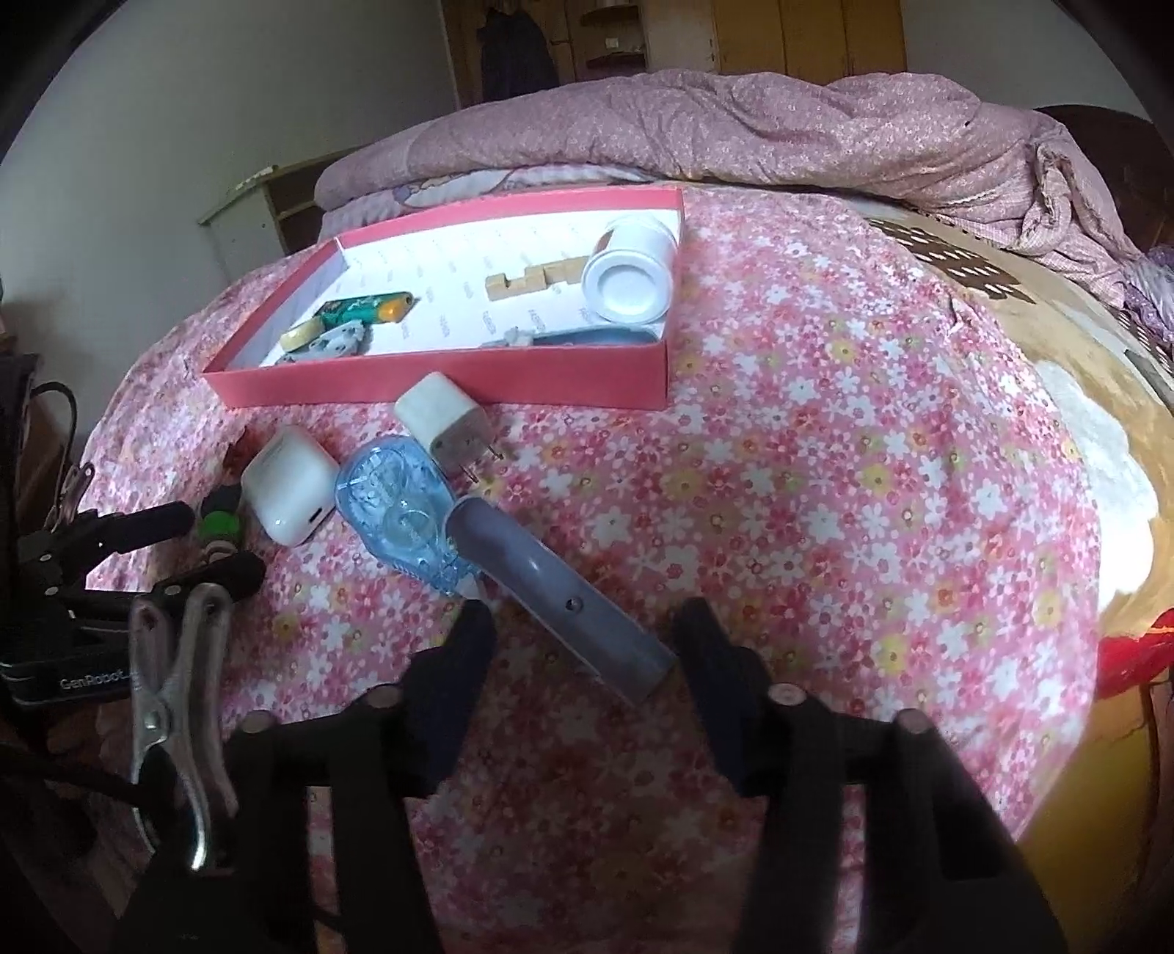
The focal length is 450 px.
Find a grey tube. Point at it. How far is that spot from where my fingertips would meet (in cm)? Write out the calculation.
Where the fingertips would meet: pixel (592, 618), depth ≈ 12.9 cm
Grey tube: pixel (558, 599), depth ≈ 12.3 cm
Ahead = object depth - fingertip depth = 12.3 - 12.9 = -0.6 cm
Right of the fingertips ≈ -0.9 cm
Down from the fingertips ≈ -0.7 cm
Distance = sqrt(ahead^2 + right^2 + down^2) = sqrt((-0.6)^2 + (-0.9)^2 + (-0.7)^2) = 1.3 cm
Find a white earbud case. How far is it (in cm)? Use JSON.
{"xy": [290, 485], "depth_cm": 15.2}
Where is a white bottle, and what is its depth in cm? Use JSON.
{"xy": [632, 272], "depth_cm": 17.5}
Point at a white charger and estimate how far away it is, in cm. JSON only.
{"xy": [448, 426], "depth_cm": 14.8}
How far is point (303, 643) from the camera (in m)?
0.133
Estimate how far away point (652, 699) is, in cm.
11.2
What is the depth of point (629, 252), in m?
0.168
